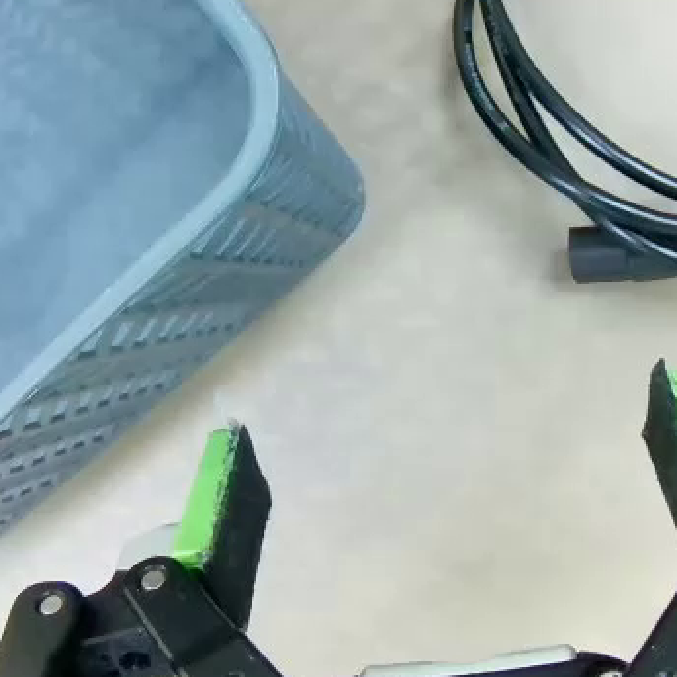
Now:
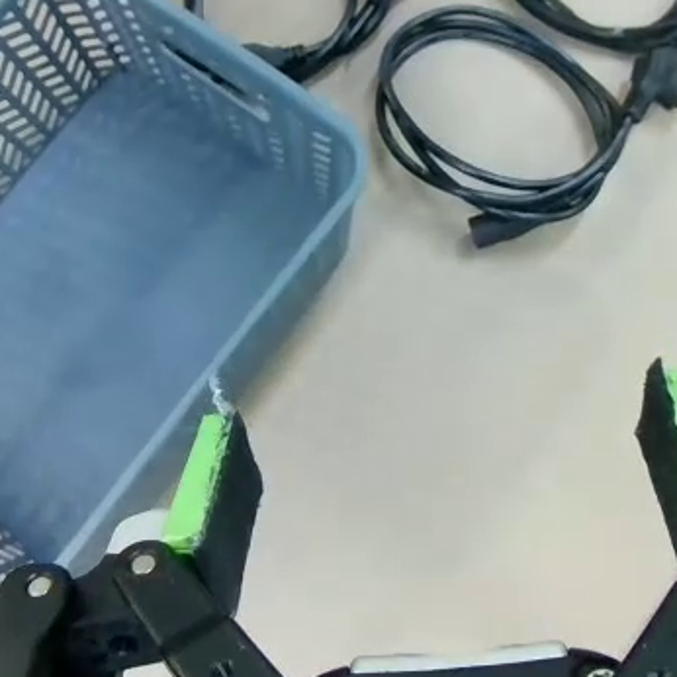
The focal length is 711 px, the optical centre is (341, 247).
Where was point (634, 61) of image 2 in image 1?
out of view
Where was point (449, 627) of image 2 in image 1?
out of view
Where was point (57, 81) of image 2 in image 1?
out of view
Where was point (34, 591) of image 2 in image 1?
on the gripper
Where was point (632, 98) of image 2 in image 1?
out of view
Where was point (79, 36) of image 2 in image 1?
out of view
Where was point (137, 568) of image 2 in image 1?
on the gripper
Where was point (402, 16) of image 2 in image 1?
out of view
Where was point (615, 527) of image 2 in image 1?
out of view
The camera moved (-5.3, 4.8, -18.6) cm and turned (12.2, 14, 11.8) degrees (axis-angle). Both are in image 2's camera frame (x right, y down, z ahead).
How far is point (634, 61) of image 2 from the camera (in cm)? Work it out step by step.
In image 1: out of view, so can't triangulate
Depth by eye ≈ 42.8 cm
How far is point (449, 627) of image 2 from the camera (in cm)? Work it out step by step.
In image 1: out of view, so can't triangulate
Depth by eye ≈ 36.6 cm
